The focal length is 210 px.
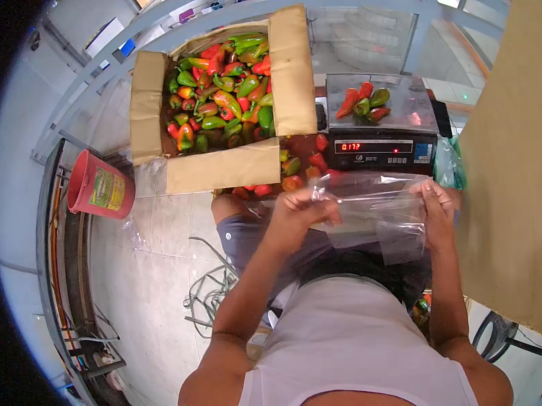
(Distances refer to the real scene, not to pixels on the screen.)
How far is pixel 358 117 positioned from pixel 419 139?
20.2 cm

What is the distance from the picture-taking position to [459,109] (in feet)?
2.665

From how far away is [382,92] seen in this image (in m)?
0.467

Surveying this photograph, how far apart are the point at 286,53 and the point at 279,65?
3.1 centimetres

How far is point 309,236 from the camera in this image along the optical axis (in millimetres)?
443

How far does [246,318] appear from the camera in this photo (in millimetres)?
346

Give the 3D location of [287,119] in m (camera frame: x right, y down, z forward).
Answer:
(0.029, -0.161, 0.382)

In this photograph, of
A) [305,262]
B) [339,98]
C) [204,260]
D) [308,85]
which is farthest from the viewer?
[204,260]

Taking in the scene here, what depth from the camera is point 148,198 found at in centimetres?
144.9

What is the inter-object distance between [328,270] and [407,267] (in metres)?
0.184

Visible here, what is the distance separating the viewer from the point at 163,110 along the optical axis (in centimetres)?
49.7

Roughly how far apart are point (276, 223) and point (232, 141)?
26.8cm

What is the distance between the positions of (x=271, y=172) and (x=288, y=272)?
0.238 m

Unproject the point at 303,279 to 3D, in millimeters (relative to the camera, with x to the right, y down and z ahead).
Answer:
(70, 180, 463)

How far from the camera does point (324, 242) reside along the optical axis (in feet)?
1.422

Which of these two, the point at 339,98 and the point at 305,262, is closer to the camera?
the point at 305,262

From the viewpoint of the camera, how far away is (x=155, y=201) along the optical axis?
1415 millimetres

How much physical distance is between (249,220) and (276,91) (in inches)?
13.27

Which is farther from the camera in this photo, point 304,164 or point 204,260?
point 204,260

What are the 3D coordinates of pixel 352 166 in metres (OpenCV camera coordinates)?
(0.236, -0.107, 0.571)

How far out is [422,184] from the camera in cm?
26.2

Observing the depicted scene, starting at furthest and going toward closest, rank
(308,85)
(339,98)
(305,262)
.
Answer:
(339,98) → (305,262) → (308,85)
